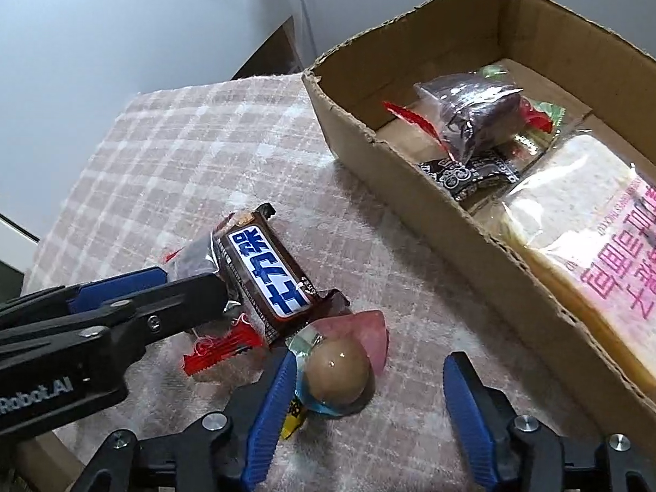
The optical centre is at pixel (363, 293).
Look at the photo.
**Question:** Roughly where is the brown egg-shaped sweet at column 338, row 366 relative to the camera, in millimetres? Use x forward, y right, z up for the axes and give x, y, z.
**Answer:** [126, -11, -36]

